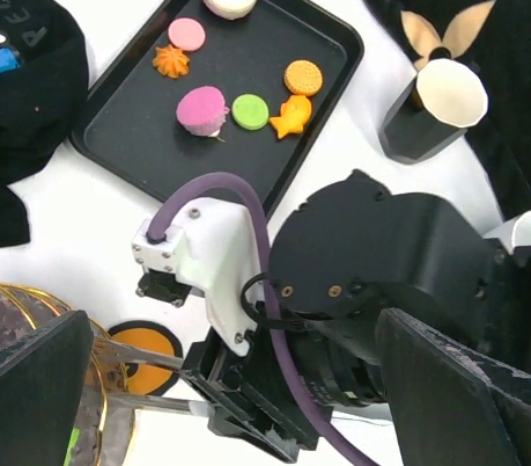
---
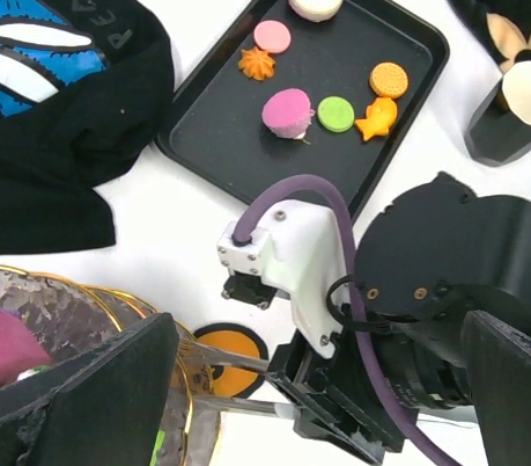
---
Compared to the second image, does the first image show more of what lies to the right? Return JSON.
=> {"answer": "yes"}
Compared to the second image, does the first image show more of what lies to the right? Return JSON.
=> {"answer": "yes"}
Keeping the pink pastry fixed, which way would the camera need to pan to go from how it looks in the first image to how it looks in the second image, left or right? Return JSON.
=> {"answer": "left"}
